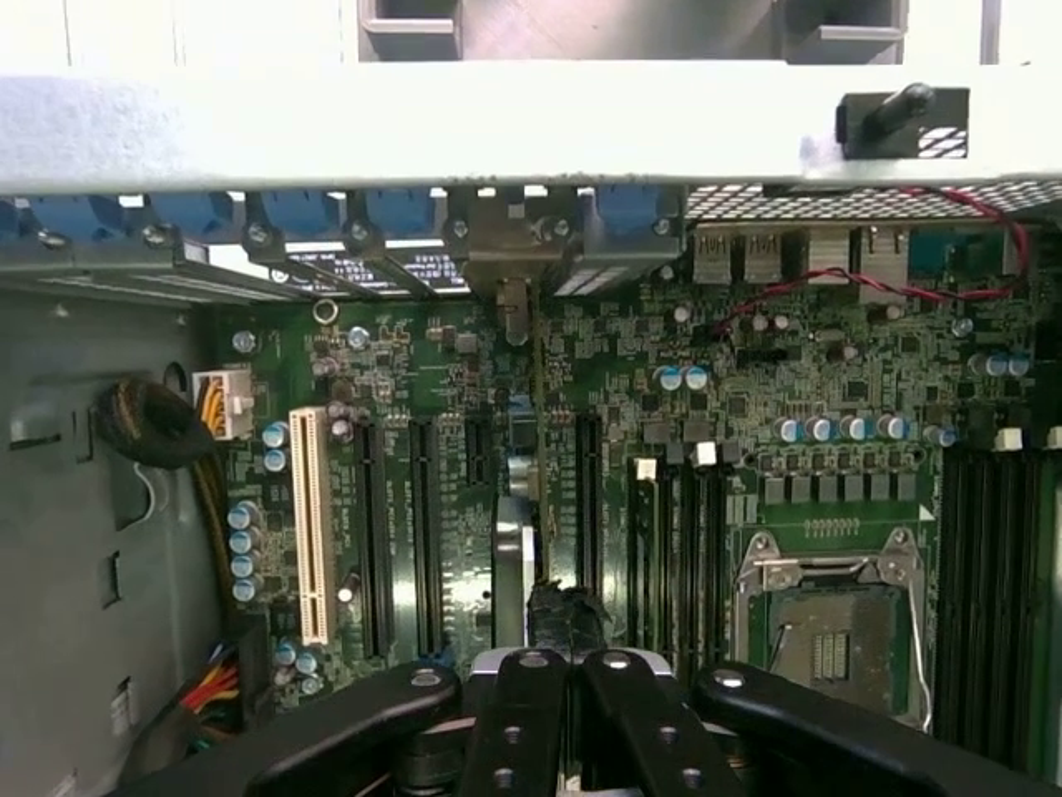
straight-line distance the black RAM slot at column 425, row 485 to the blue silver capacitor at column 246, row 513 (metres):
0.07
